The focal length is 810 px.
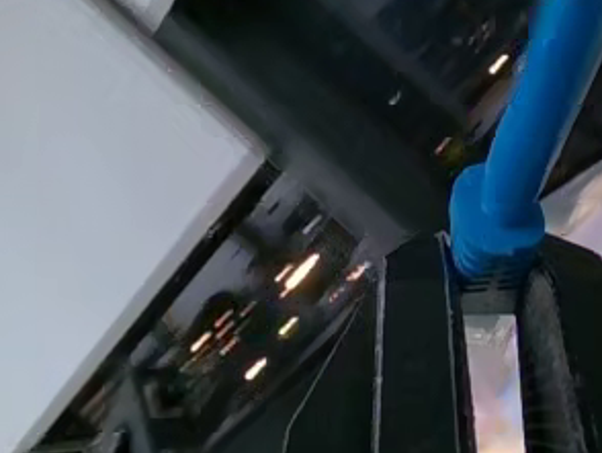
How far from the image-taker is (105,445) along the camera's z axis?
0.234 meters

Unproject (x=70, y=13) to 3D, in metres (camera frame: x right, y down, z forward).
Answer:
(-0.273, -0.257, 1.015)

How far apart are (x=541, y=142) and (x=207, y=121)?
966 mm

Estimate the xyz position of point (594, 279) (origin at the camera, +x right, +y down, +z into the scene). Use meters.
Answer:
(0.030, 0.006, 0.080)

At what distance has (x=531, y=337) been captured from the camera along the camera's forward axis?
0.082 m

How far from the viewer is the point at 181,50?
0.961 m

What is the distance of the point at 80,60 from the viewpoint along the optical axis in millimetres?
1032

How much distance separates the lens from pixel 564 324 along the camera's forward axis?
72mm

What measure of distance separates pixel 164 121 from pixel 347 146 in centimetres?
22.8

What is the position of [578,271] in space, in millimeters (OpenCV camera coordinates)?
(29, 5, 81)

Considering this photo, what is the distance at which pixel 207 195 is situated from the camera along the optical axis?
1055 mm

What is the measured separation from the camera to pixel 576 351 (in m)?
0.069

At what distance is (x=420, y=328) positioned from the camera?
7.5cm

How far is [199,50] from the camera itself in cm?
96.4
